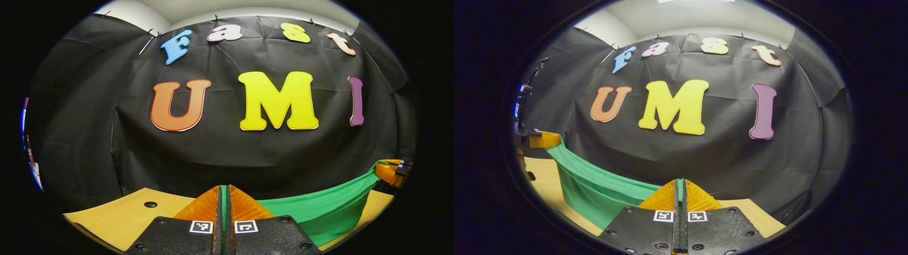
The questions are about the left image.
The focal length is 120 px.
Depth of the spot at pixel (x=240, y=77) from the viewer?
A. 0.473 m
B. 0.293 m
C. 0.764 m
A.
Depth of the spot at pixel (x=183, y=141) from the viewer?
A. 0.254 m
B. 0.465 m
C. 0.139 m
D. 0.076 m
B.
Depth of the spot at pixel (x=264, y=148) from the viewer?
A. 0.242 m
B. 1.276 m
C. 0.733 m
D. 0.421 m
D.
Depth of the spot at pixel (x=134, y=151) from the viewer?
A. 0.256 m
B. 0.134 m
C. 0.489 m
C.
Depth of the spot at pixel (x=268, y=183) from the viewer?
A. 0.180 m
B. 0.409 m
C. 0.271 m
B.
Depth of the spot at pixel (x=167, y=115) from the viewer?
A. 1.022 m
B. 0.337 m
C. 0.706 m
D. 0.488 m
D.
